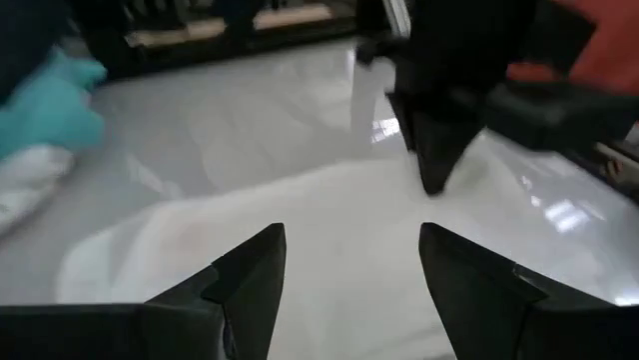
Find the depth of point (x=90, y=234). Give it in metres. 0.240
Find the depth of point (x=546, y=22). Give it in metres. 0.195
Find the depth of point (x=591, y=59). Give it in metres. 1.623
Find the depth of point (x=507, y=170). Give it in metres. 0.283
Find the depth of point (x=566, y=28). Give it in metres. 0.200
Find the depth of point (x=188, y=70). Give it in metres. 0.439
